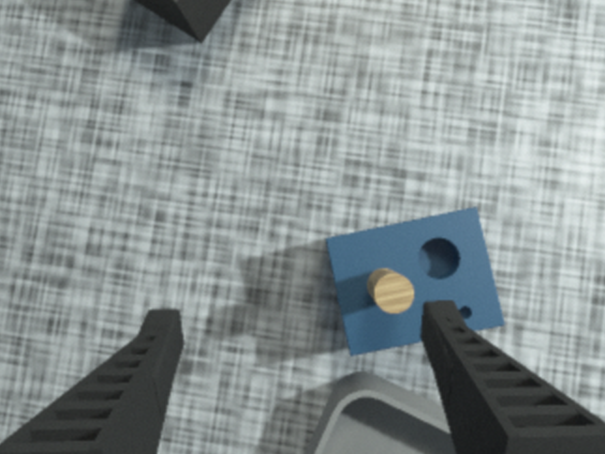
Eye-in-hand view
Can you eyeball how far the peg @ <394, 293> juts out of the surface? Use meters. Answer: 0.028
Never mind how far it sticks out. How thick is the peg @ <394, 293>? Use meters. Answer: 0.013
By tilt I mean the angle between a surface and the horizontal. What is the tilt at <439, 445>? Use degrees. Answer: 0
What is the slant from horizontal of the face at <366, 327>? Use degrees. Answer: 0
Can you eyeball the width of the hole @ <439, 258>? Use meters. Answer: 0.016
